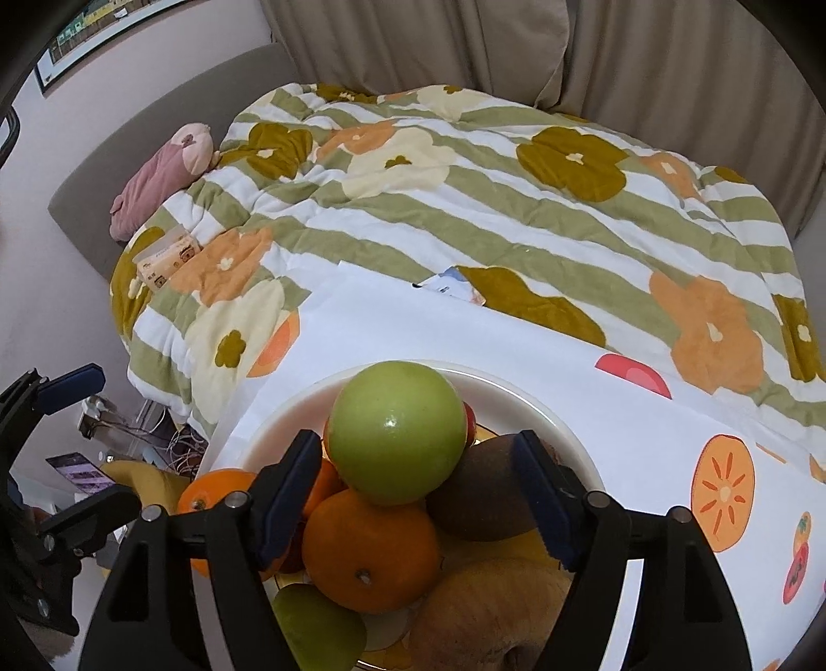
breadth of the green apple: 1.9 inches
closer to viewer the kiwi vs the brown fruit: The brown fruit
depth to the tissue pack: 19.9 inches
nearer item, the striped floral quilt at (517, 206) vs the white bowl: The white bowl
